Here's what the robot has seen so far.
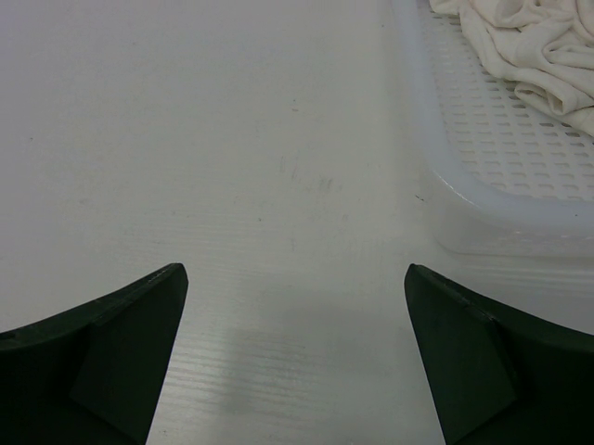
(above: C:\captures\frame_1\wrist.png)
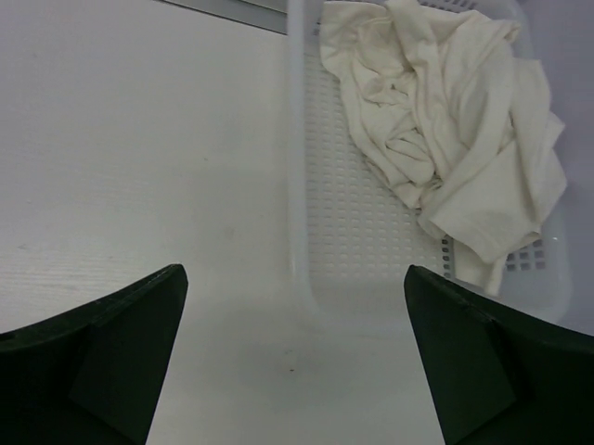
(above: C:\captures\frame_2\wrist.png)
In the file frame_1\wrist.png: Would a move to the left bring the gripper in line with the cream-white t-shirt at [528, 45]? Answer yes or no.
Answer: No.
